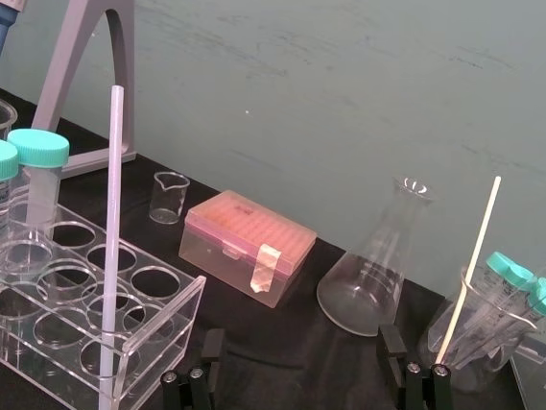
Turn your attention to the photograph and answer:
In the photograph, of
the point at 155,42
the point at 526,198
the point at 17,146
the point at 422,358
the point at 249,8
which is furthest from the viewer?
the point at 155,42

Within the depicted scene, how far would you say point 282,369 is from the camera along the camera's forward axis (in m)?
0.307

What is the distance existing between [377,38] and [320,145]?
21.6 cm

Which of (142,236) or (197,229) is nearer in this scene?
(197,229)

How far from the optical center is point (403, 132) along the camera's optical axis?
0.687 meters

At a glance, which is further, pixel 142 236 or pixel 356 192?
pixel 356 192

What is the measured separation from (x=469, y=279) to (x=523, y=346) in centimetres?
18.1

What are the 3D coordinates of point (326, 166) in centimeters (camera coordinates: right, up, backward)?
(10.8, 7.7, -75.7)

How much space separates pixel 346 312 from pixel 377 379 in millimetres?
71

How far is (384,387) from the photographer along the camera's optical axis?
0.320 m

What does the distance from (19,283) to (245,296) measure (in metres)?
0.198

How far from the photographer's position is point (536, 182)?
0.636 metres

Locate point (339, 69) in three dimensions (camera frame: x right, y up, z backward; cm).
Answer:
(12.2, 25.0, -69.3)

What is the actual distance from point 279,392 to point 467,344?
17.3cm

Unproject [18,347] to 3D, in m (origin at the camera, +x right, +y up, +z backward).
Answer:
(-0.161, -0.090, -0.240)

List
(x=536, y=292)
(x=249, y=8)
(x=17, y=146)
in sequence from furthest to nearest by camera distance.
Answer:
(x=249, y=8)
(x=536, y=292)
(x=17, y=146)

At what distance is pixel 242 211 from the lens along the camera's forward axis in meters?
0.401

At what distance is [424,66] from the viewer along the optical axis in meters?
0.643

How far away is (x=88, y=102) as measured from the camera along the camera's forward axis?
0.903m

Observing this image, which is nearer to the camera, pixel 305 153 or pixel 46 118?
pixel 46 118

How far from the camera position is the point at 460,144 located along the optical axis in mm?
660

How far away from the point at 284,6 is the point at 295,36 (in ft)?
0.182

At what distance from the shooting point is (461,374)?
33.9 cm
